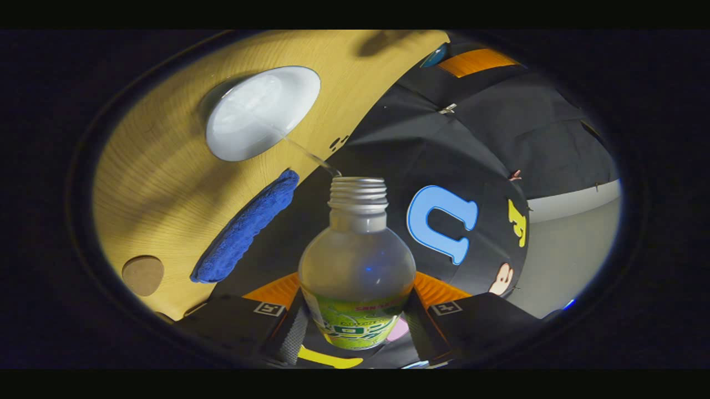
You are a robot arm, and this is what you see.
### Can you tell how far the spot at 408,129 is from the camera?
541 millimetres.

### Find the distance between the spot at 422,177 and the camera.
I'd say 576 millimetres.

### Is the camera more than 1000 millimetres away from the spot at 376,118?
Nope

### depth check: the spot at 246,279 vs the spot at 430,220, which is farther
The spot at 430,220 is the more distant one.

